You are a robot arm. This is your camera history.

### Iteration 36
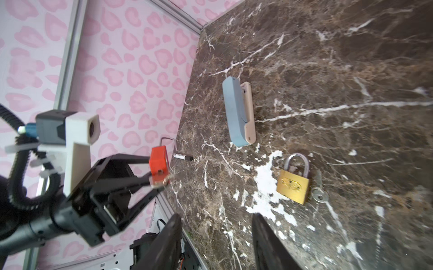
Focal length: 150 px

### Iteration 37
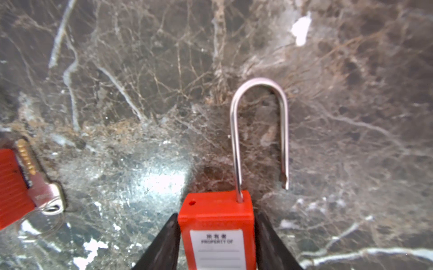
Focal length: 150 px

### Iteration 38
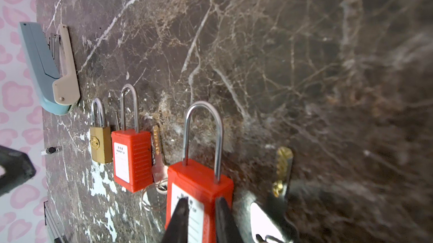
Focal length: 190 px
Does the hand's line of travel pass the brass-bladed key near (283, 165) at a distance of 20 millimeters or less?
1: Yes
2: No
2
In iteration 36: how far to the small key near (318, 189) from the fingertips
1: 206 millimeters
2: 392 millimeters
1
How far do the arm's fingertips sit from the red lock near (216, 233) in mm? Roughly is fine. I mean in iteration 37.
17 millimeters
